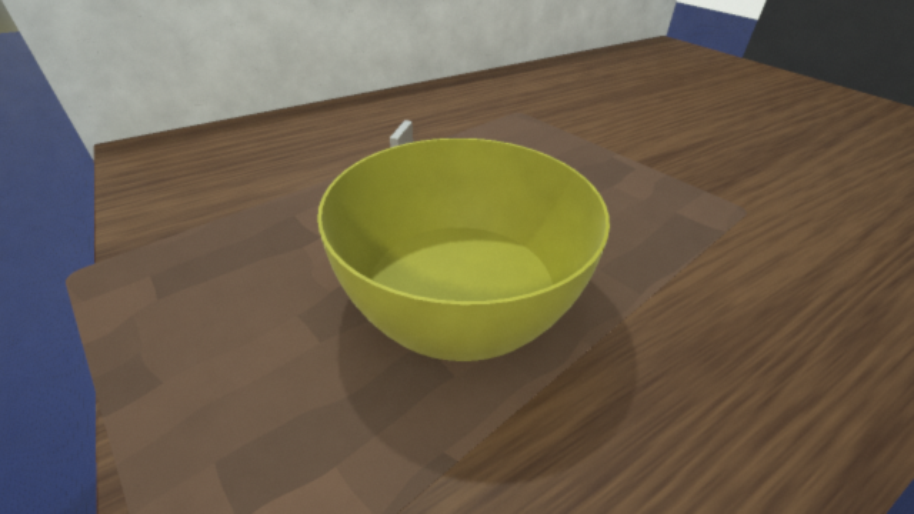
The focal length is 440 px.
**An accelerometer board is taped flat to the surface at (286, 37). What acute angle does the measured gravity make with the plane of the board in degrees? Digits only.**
0

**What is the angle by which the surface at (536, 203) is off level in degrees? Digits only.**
73

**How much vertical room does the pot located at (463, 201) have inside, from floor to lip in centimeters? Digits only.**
9.8

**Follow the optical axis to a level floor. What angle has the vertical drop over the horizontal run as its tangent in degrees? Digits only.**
40

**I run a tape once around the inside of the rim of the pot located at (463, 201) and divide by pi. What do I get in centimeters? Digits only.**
24.1

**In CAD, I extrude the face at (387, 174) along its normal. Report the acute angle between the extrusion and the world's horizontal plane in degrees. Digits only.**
8

